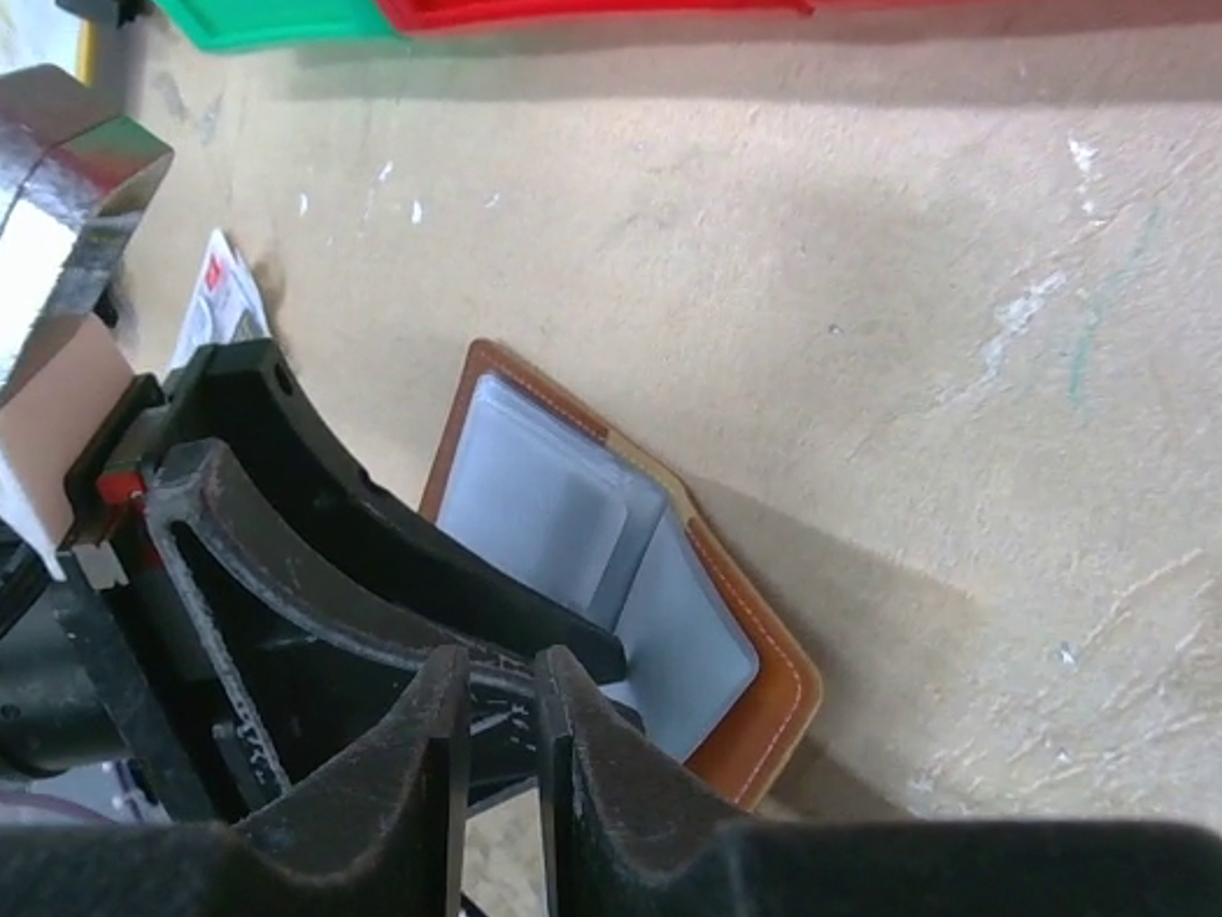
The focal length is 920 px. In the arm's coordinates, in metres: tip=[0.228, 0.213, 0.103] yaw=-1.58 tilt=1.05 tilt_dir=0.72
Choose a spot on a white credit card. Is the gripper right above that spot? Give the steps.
White credit card: at (226, 308)
Going straight down, the gripper lands at: (813, 581)
Error right in the picture ≈ -0.273 m
Error up in the picture ≈ 0.078 m
Picture right, in the arm's axes = (cos(yaw), sin(yaw)) = (cos(-1.58), sin(-1.58)) = (-0.009, -1.000)
Picture up, in the arm's axes = (-sin(yaw), cos(yaw)) = (1.000, -0.009)
Move = error right * picture right + error up * picture up = -0.273 * (-0.009, -1.000) + 0.078 * (1.000, -0.009) = (0.080, 0.272) m
Target = tip + move = (0.228, 0.213) + (0.080, 0.272) = (0.308, 0.485) m
Distance to move = sqrt(0.080^2 + 0.272^2) = 0.284 m
Lined up (within 0.02 m)? 0.284 >= 0.02, so no
